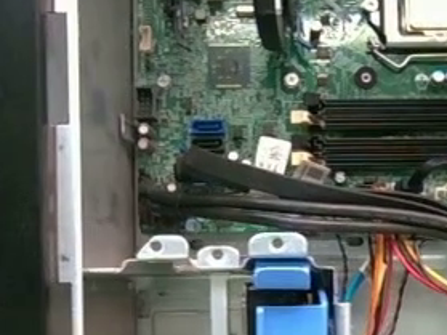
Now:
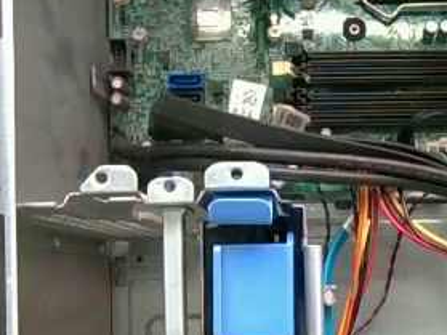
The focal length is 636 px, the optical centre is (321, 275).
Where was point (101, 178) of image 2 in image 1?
[156, 246]
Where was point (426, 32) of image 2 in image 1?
[433, 81]
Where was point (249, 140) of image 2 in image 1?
[274, 192]
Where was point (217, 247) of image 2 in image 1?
[260, 309]
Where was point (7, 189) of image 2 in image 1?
[74, 260]
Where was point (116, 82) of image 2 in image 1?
[142, 128]
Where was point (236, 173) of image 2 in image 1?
[277, 243]
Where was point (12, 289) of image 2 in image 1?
out of view
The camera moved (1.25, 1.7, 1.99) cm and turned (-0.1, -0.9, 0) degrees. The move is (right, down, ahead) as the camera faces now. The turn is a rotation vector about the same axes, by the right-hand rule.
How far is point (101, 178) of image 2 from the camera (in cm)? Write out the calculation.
Same point in image 1: (156, 246)
Lens distortion: small
Corrected for the turn = (156, 246) rotated by (0.1, 0.9, 0) degrees = (167, 245)
Disparity in y = 245 - 178 = 67 px
Pixels from centre = 245 - 275 = -30 px
Depth = (focal length * move down - pixels from centre * move ahead) / disparity = (636 * 1.7 - (-30) * 1.99) / 67 = (1081.2 - (-59.7)) / 67 = 1140.9 / 67 = 17.0 cm
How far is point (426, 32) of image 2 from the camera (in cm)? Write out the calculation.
Same point in image 1: (433, 81)
Lens distortion: small
Corrected for the turn = (433, 81) rotated by (0.1, 0.9, 0) degrees = (443, 79)
Disparity in y = 79 - 32 = 47 px
Pixels from centre = 79 - 275 = -196 px
Depth = (focal length * move down - pixels from centre * move ahead) / disparity = (636 * 1.7 - (-196) * 1.99) / 47 = (1081.2 - (-390.04)) / 47 = 1471.24 / 47 = 31.3 cm
